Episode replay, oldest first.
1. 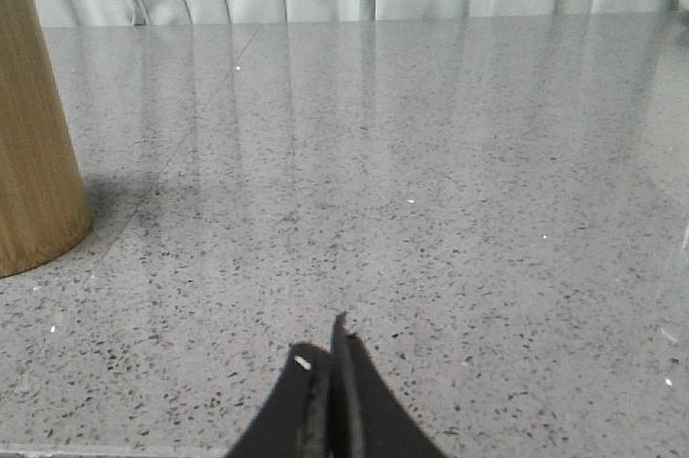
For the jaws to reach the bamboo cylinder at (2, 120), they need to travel 131 millimetres to the left, 27 millimetres up and 140 millimetres forward.
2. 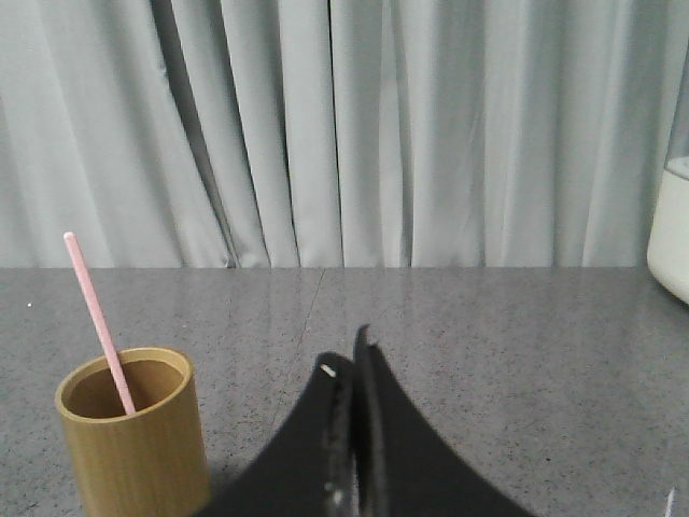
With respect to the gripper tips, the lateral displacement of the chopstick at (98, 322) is 167 millimetres to the left.
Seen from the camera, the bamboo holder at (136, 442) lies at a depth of 308 millimetres.
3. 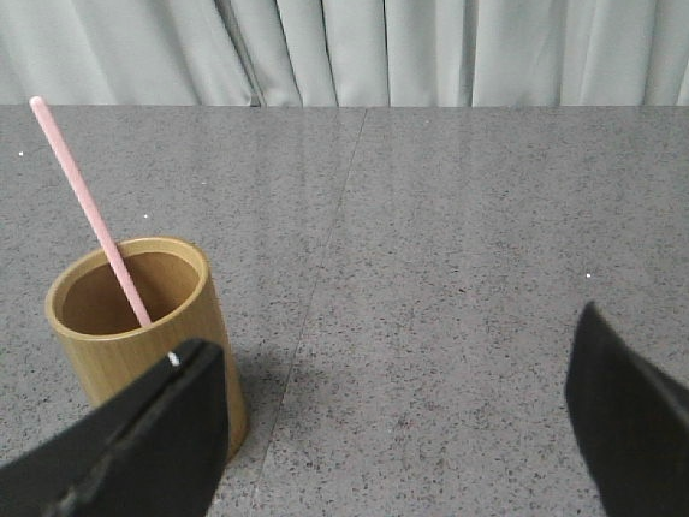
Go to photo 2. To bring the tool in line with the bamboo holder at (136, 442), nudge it left.
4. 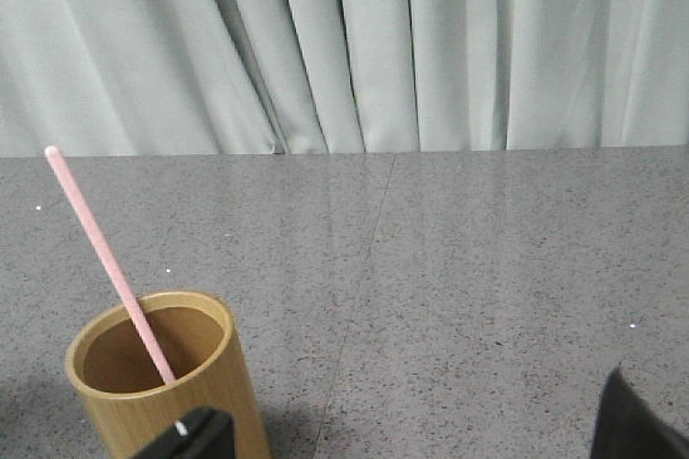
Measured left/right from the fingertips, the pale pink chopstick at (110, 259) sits 155 millimetres to the left.
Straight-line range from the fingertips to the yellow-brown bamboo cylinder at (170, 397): 204 millimetres.
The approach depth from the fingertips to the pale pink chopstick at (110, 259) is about 210 millimetres.
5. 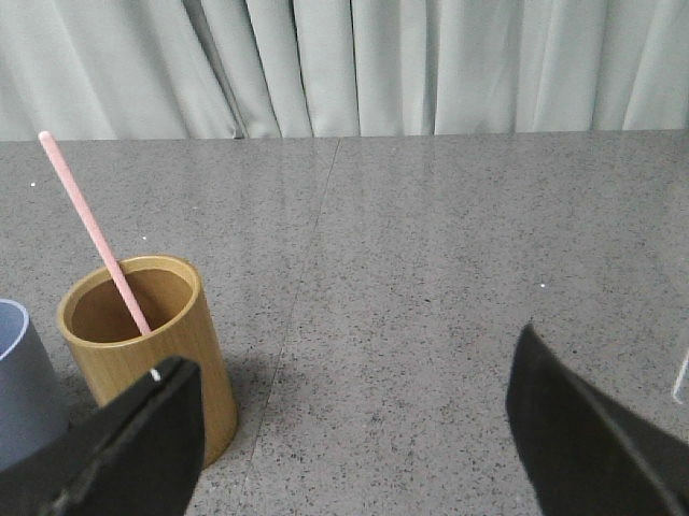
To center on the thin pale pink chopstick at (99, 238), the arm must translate left.
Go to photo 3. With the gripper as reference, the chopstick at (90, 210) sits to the left.
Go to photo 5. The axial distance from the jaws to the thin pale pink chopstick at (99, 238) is 209 millimetres.
